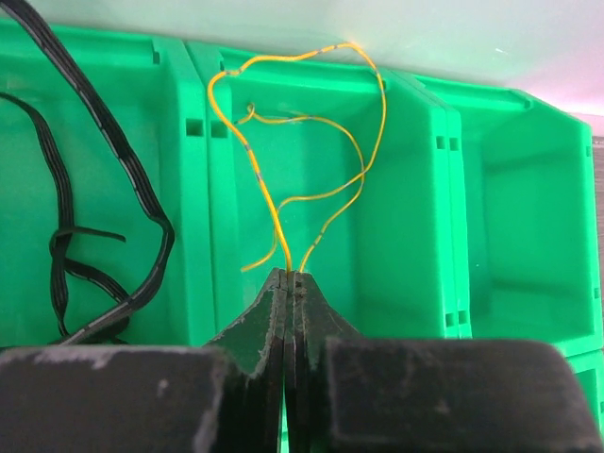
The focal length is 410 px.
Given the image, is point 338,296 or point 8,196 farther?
point 338,296

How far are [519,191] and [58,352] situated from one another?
12.50 inches

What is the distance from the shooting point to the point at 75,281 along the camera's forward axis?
0.667 feet

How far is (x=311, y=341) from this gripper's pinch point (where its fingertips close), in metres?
0.068

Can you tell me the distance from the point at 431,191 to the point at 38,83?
7.59 inches

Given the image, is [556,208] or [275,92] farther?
[556,208]

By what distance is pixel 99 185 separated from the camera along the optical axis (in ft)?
0.689

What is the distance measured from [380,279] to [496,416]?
221 mm

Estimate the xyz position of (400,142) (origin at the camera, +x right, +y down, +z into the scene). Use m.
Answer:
(0.054, -0.047, 0.225)

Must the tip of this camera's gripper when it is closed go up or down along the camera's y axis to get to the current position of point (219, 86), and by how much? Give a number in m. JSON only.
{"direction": "up", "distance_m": 0.075}

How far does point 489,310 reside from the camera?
1.046ft

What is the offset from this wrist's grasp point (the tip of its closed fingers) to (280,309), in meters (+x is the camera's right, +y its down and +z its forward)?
(-0.001, 0.002, -0.047)

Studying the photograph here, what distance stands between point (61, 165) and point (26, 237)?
3.9 centimetres

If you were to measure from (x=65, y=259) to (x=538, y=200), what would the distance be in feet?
0.967

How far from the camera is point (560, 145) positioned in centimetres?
26.7

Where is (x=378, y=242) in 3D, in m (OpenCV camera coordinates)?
(0.047, 0.009, 0.248)

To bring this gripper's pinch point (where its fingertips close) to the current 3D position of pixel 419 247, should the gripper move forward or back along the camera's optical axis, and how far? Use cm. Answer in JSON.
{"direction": "forward", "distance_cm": 6.5}

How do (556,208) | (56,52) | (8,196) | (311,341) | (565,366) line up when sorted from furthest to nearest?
(556,208) > (8,196) > (56,52) > (311,341) > (565,366)

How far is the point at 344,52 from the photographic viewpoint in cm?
23.0

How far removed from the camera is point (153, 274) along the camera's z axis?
0.145 metres

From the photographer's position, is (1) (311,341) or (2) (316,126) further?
(2) (316,126)

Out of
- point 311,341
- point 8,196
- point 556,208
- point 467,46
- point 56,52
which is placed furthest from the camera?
point 556,208

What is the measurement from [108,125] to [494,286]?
0.288 m

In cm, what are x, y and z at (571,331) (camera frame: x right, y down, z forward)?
(17.3, 6.8, 26.1)

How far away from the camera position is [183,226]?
0.502ft

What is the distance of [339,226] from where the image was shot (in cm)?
26.7

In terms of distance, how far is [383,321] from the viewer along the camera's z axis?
24.6cm
